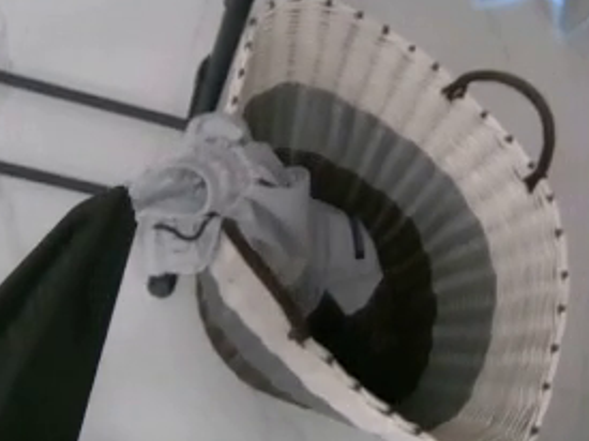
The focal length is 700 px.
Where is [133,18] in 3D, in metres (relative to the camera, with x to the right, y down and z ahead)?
(-0.269, -0.342, 1.194)

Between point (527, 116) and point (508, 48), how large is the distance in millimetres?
151

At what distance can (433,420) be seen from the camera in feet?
2.707

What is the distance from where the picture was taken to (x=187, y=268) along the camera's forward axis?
2.256 ft

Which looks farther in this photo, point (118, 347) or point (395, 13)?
point (395, 13)

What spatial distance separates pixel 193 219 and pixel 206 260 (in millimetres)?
63

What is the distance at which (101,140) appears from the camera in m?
1.116

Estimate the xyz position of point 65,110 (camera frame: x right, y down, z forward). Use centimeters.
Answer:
(-35.7, -17.3, 111.6)

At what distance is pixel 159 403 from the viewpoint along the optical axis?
1.022m

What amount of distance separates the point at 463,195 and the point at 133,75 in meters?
0.599

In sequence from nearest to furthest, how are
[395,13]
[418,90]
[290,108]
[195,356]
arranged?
[418,90]
[290,108]
[195,356]
[395,13]

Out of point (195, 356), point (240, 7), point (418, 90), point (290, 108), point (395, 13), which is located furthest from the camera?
point (395, 13)

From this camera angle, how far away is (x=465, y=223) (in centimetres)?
88.1

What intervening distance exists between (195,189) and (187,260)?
10.4 cm

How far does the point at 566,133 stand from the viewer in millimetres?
1355

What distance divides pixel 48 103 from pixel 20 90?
45mm

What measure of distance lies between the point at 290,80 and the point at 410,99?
15.6 centimetres

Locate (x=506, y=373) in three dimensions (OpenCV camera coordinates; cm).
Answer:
(23.9, 17.2, 76.3)

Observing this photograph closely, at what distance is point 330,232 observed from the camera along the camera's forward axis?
43.08 inches

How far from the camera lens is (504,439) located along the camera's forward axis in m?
0.693

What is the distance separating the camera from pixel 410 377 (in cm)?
97.1

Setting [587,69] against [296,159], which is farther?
[587,69]

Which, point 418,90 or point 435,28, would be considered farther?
point 435,28
